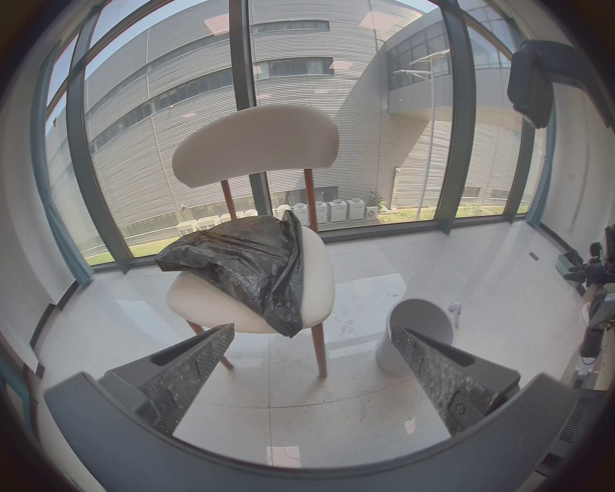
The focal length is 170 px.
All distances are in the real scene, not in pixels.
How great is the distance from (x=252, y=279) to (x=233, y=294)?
0.043 metres

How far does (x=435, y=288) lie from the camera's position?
786 mm

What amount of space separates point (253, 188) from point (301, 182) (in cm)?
32.1

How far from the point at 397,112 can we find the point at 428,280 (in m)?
1.026

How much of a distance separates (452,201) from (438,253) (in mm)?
463

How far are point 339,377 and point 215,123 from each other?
0.899 metres

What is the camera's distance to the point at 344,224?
121.6 centimetres

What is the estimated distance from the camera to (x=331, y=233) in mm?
1210

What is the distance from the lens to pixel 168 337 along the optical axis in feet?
1.996

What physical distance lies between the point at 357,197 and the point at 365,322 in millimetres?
808

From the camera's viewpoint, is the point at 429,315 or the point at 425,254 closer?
the point at 429,315

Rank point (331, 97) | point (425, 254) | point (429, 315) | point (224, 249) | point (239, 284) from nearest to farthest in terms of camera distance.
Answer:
point (239, 284) < point (224, 249) < point (429, 315) < point (331, 97) < point (425, 254)

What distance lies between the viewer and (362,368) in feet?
1.696

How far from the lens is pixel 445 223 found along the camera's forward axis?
3.822ft

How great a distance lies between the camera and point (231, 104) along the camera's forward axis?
26.68 inches

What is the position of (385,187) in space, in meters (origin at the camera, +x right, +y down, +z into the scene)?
(0.562, -0.422, 1.085)

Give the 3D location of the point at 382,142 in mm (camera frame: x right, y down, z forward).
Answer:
(486, -670, 903)

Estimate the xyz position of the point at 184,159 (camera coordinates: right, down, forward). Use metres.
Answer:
(-0.334, -0.238, 0.361)

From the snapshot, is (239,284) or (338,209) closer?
(239,284)

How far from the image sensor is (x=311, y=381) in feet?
1.620

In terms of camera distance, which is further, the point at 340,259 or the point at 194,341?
the point at 340,259

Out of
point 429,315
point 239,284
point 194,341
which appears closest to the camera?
point 194,341

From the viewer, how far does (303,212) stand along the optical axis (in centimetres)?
112.4
